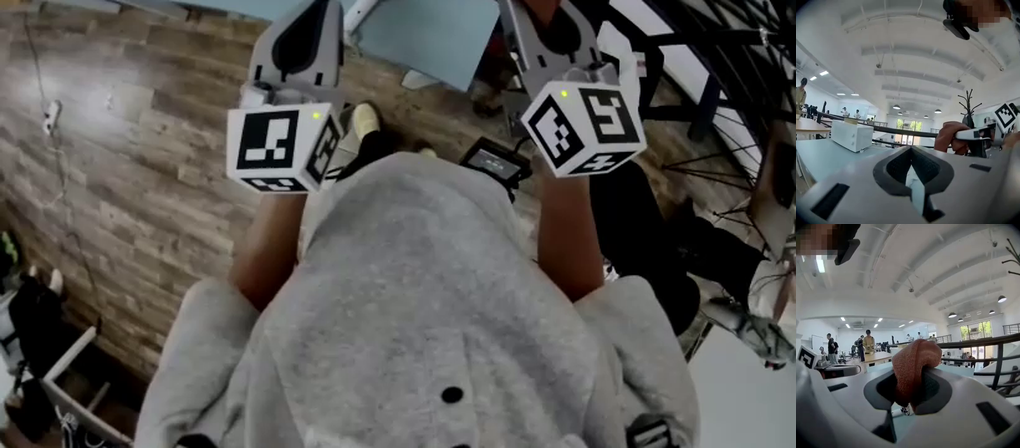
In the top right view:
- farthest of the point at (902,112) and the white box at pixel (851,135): point at (902,112)
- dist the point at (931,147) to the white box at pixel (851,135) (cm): 109.8
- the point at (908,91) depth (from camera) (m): 4.527
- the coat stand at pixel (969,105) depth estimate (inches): 31.6
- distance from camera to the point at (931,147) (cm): 97.2
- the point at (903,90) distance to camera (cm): 453.2
